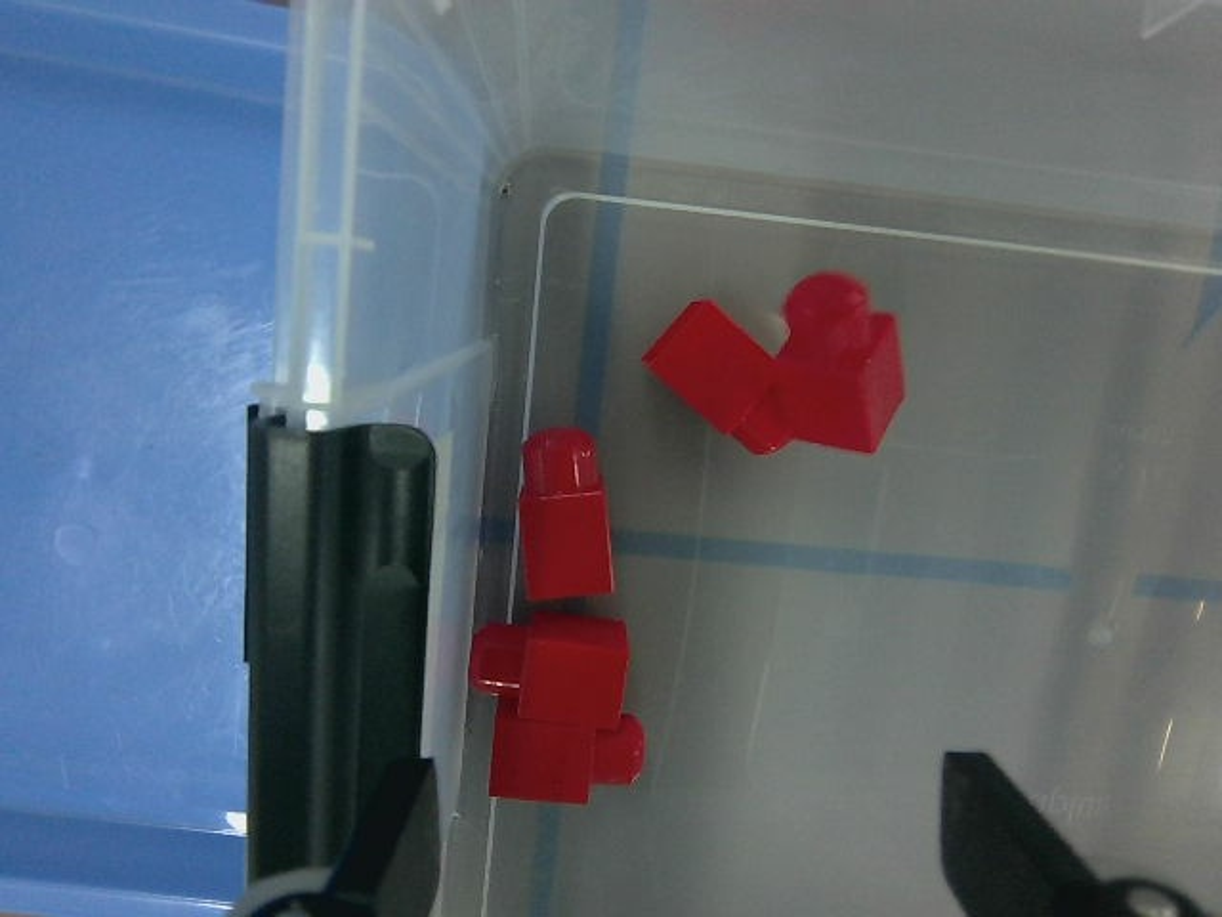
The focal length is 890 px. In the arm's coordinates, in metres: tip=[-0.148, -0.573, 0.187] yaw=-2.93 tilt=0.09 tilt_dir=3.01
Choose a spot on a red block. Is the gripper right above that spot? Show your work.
Red block: at (562, 505)
Going straight down, the gripper lands at: (616, 561)
Error right in the image ≈ -0.018 m
Error up in the image ≈ 0.021 m
Image right, in the arm's axes = (cos(yaw), sin(yaw)) = (cos(-2.93), sin(-2.93)) = (-0.978, -0.210)
Image up, in the arm's axes = (-sin(yaw), cos(yaw)) = (0.210, -0.978)
Move = error right × image right + error up × image up = -0.018 × (-0.978, -0.210) + 0.021 × (0.210, -0.978) = (0.022, -0.017) m
Target = tip + move = (-0.148, -0.573) + (0.022, -0.017) = (-0.126, -0.590) m
Length of the move = √(0.022² + (-0.017)²) = 0.028 m
Lined up (within 0.02 m)? 0.028 ≥ 0.02, so no
